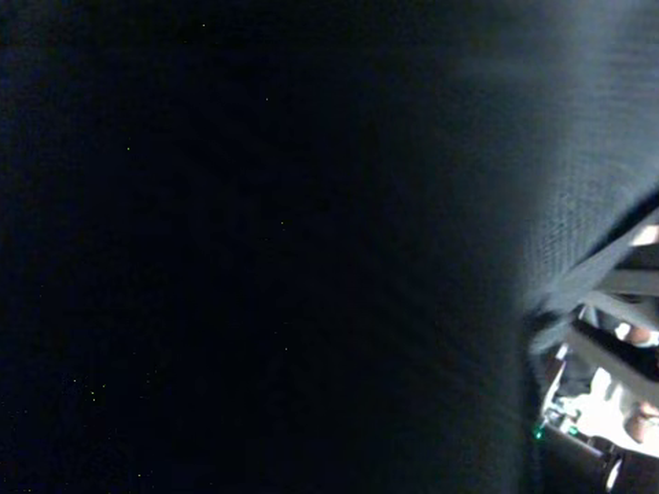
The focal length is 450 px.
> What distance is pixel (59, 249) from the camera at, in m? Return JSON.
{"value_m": 0.058}
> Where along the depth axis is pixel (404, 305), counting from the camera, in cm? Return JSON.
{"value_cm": 6.2}
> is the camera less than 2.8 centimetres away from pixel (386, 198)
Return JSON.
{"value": false}
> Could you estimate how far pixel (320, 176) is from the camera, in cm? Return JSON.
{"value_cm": 6.2}
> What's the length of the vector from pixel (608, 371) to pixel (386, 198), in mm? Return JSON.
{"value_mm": 140}
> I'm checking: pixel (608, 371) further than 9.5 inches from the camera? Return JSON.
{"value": false}
